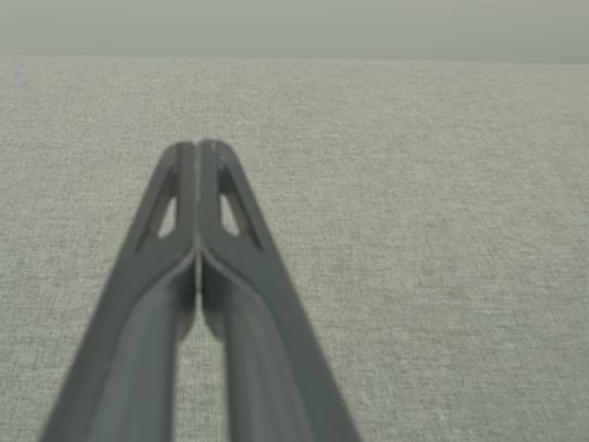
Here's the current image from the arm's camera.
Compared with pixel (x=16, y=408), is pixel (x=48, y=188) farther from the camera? Yep
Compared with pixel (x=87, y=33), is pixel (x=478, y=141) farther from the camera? Nope
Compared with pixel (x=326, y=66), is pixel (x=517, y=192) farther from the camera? Nope
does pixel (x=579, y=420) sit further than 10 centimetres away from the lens Yep
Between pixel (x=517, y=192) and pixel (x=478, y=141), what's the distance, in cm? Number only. 5.1
